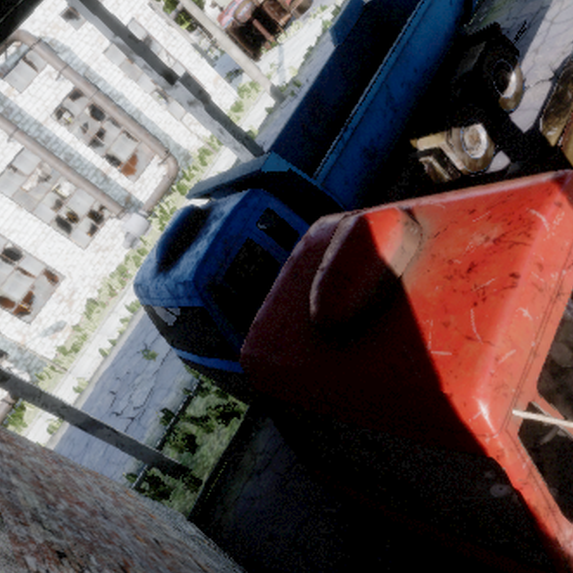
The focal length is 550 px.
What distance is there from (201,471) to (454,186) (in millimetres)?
7539

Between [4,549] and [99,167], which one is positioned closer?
[4,549]

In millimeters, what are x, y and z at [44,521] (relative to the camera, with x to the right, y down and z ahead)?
(-2324, 2268, 5396)

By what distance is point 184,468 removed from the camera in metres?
12.1

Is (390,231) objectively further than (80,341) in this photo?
No

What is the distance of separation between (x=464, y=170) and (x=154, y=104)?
80.1ft

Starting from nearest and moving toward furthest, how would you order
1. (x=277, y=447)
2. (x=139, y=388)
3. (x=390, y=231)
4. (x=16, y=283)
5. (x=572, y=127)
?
(x=390, y=231), (x=572, y=127), (x=277, y=447), (x=139, y=388), (x=16, y=283)

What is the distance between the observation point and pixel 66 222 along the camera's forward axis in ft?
150

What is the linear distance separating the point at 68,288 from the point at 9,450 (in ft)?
71.5

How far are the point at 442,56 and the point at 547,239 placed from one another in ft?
28.8

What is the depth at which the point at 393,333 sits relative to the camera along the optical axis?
355cm

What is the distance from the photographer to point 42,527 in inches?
205

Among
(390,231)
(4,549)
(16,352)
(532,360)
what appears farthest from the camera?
(16,352)

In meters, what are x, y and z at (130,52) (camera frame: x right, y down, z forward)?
(-3.28, -4.95, 11.90)

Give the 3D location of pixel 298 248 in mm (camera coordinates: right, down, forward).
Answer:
(124, -364, 5318)

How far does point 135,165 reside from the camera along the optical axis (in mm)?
32941

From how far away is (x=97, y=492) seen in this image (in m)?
8.40

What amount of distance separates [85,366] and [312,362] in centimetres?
2053

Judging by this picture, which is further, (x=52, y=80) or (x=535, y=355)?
(x=52, y=80)

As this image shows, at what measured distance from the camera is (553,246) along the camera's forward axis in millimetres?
3121

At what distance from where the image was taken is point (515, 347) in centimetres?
292

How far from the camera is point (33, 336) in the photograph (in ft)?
90.1

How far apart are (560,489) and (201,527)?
27.3 ft
